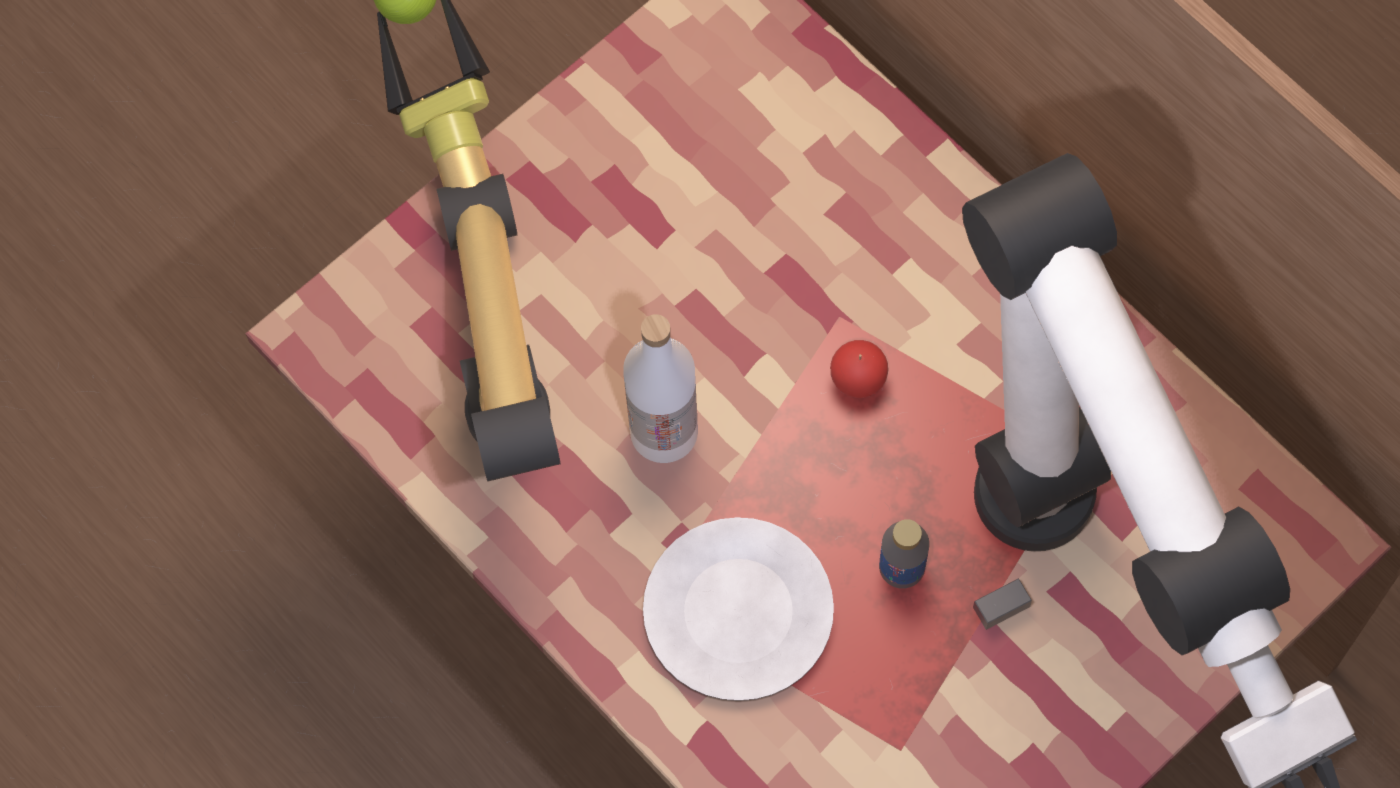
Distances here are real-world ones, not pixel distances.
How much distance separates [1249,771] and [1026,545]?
20.71 inches

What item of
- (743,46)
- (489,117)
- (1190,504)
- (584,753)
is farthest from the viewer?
(489,117)

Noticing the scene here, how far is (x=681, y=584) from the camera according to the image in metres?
3.204

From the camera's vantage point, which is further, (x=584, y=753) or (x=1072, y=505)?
(x=584, y=753)

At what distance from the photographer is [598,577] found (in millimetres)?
3217

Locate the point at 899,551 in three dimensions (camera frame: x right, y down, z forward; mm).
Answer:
(212, 168, 3120)

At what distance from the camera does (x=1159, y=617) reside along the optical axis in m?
2.746

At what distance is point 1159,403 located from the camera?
272.0 centimetres

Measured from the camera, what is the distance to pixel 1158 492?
2.708 metres

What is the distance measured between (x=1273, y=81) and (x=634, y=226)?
83.9 centimetres

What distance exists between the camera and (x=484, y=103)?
3.341m

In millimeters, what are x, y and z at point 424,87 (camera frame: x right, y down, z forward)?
(-389, -433, 4140)

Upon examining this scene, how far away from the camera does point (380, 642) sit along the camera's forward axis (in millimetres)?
3845

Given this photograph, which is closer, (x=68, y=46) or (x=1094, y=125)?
(x=1094, y=125)

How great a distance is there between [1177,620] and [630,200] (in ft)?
3.162

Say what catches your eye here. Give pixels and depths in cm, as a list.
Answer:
- block (1002, 604): 317.0 cm

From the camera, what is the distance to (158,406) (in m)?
3.971

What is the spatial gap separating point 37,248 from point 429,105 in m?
0.946
